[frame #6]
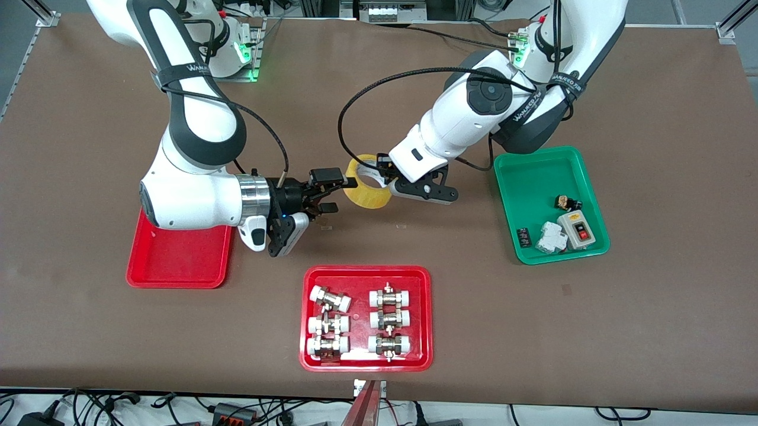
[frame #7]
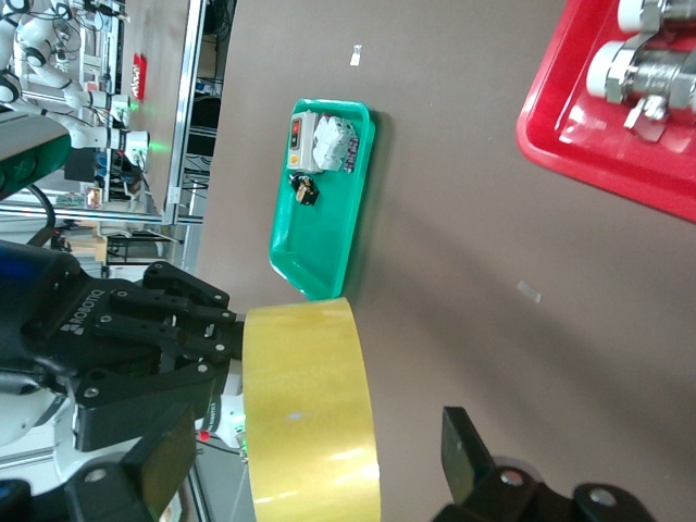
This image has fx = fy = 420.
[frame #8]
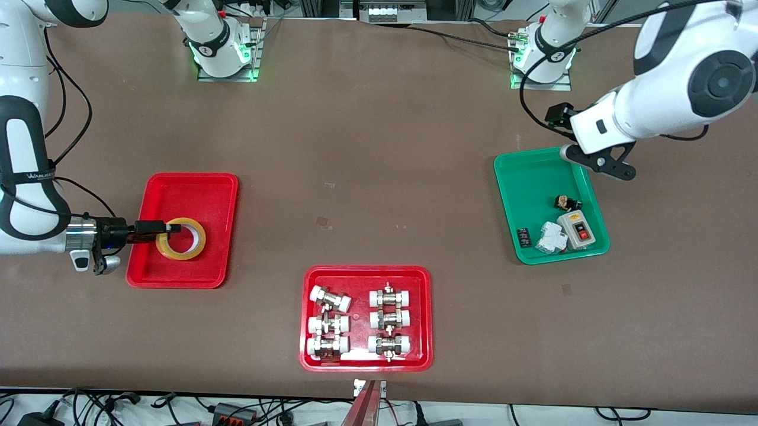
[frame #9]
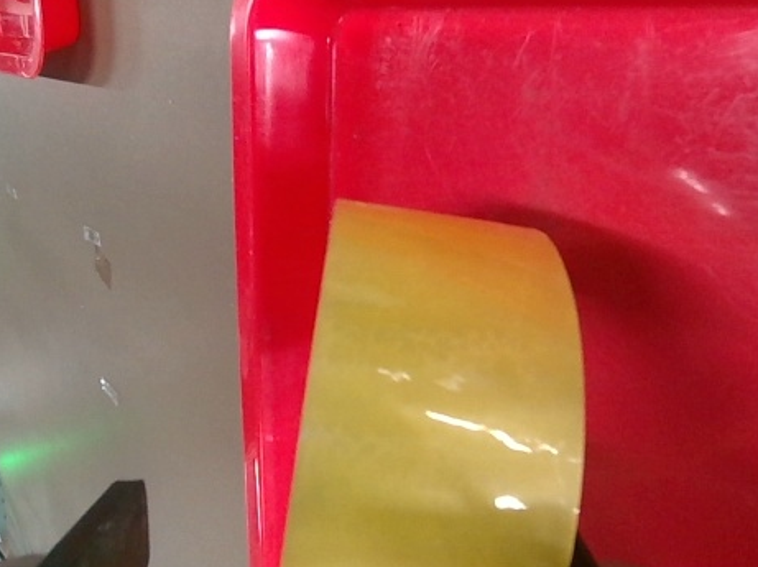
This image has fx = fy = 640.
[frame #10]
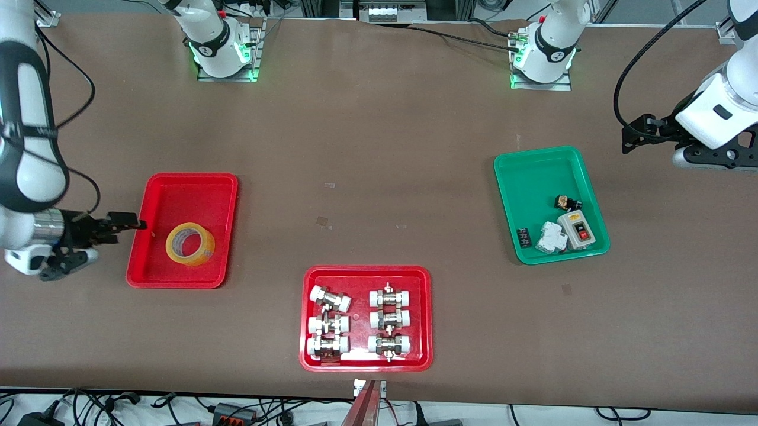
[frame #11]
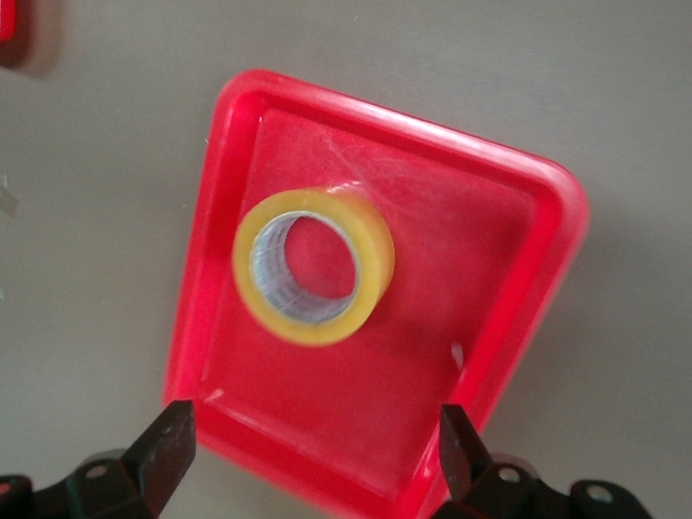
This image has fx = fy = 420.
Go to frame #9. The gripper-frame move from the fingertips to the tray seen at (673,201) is 82 millimetres to the right, 77 millimetres up and 1 millimetre back.
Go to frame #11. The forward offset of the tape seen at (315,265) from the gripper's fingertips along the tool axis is 188 millimetres.
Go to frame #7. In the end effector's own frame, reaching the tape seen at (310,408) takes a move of 4 millimetres to the left, 8 millimetres up and 10 millimetres back.
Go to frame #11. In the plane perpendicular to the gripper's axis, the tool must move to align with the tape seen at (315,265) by 15 millimetres to the left and 35 millimetres up.
